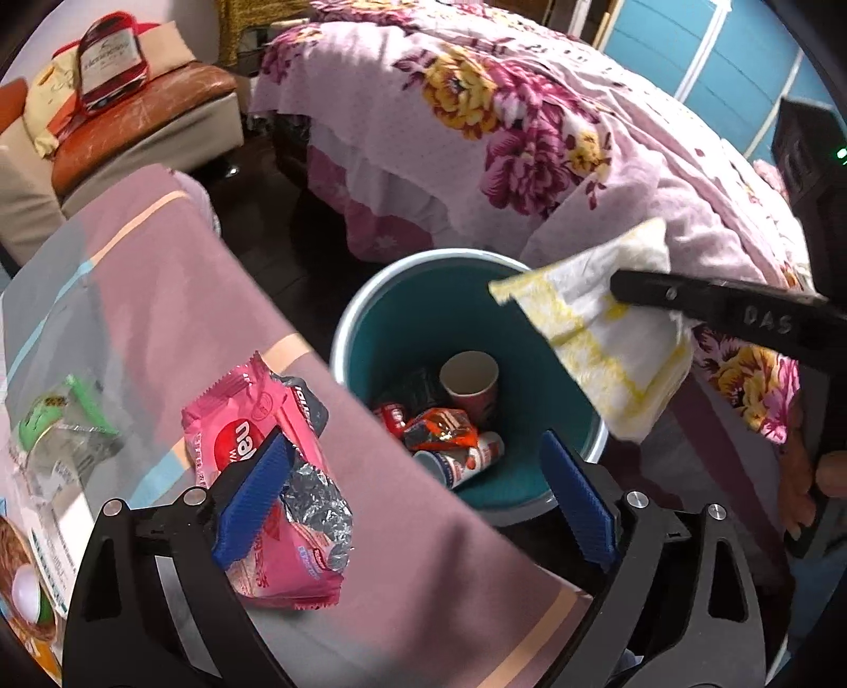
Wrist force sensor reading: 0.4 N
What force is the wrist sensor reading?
The wrist force sensor reads 0.4 N.
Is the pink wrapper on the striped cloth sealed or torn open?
The pink wrapper is torn open, with its silver lining showing.
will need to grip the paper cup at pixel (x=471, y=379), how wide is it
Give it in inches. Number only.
3.2
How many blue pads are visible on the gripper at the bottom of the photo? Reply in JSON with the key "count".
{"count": 2}
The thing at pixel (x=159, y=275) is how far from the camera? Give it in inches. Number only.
6.9
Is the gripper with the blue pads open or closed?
The gripper with the blue pads is open.
